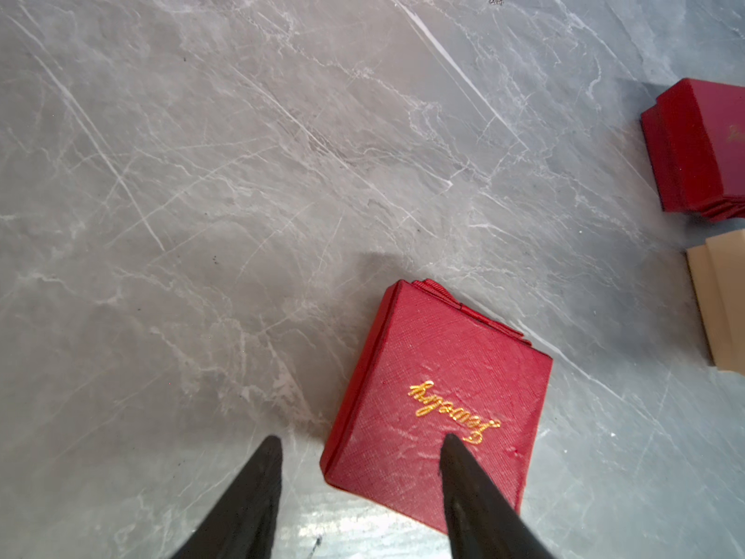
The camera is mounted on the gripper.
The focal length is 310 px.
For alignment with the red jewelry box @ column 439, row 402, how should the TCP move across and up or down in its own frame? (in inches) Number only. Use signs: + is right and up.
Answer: [1.3, -0.9]
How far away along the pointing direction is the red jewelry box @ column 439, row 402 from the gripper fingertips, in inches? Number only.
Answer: 1.5
